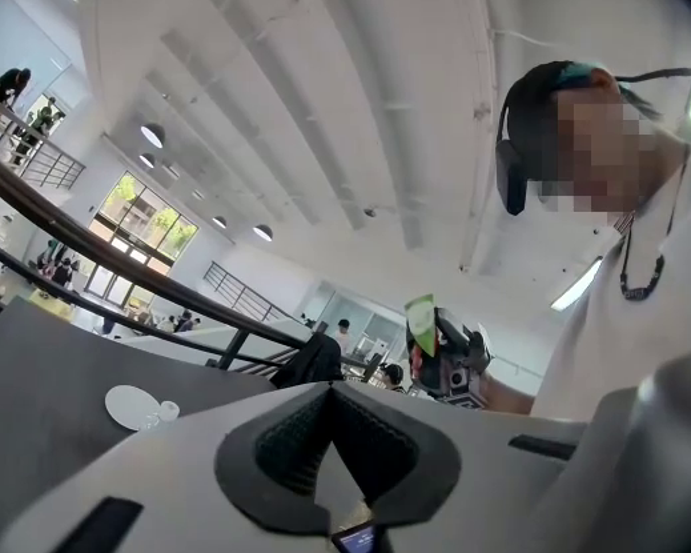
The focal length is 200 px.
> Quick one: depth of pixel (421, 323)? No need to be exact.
29 cm
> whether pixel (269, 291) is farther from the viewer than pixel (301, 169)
yep
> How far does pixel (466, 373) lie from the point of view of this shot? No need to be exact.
28 cm
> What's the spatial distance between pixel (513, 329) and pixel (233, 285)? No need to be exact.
641 cm
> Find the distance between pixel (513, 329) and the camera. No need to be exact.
261 cm
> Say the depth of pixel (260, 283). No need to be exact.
511 cm
